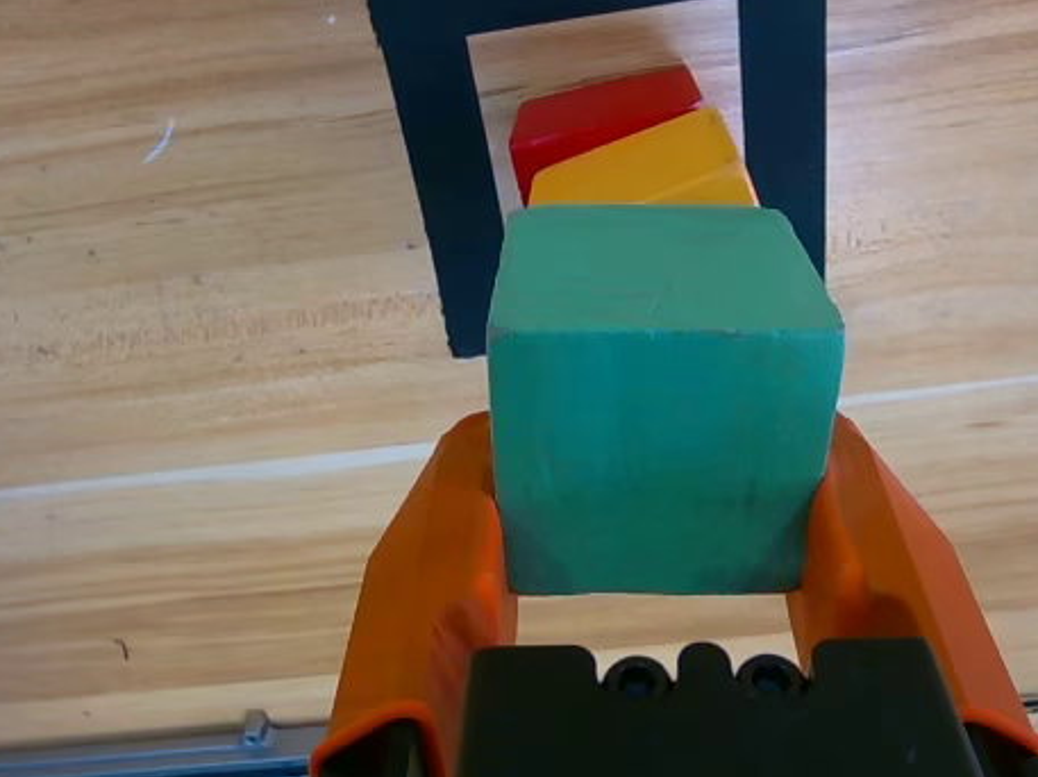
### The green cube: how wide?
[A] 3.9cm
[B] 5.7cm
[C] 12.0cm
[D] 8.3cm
A

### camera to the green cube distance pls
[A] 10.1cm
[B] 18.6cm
A

